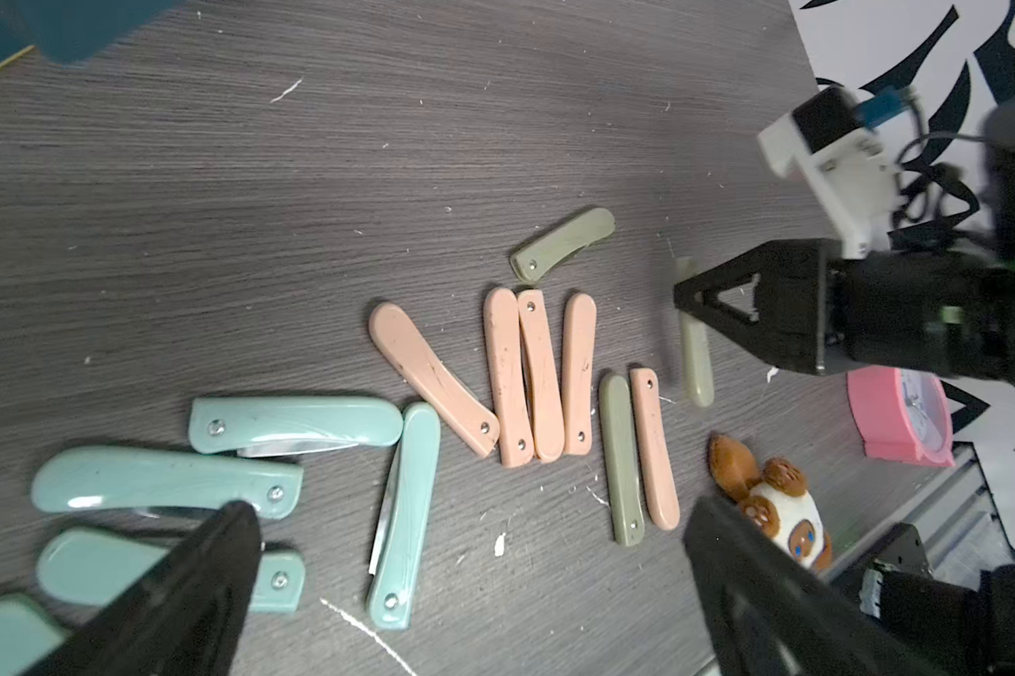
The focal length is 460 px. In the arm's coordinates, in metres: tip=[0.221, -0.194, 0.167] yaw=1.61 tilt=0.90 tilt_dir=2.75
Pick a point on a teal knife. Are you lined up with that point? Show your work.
Teal knife: at (89, 478)
Where the gripper would land if it went straight down: (319, 475)
Offset right in the picture ≈ -0.090 m
Offset up in the picture ≈ 0.003 m
Picture right, in the arm's axes = (cos(yaw), sin(yaw)) = (cos(1.61), sin(1.61)) = (-0.039, 0.999)
Picture up, in the arm's axes = (-sin(yaw), cos(yaw)) = (-0.999, -0.039)
Move = offset right * picture right + offset up * picture up = -0.090 * (-0.039, 0.999) + 0.003 * (-0.999, -0.039) = (0.001, -0.090) m
Goal = tip + move = (0.221, -0.194) + (0.001, -0.090) = (0.222, -0.284) m
Distance to move = sqrt(0.001^2 + (-0.090)^2) = 0.090 m
Lined up (within 0.02 m)? 0.090 >= 0.02, so no
